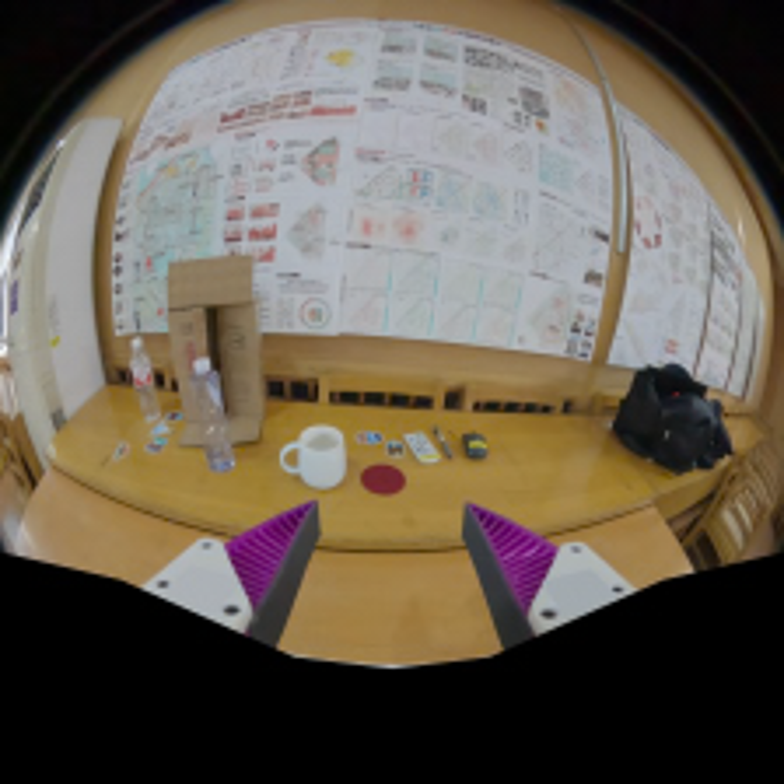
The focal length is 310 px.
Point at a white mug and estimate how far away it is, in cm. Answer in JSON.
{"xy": [320, 470], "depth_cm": 52.2}
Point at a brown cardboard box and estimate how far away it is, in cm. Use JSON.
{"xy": [211, 299], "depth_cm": 56.0}
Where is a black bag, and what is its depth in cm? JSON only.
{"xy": [652, 414], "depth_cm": 64.3}
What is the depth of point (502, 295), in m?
0.784
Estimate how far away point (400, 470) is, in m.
0.631
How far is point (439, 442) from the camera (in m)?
0.735
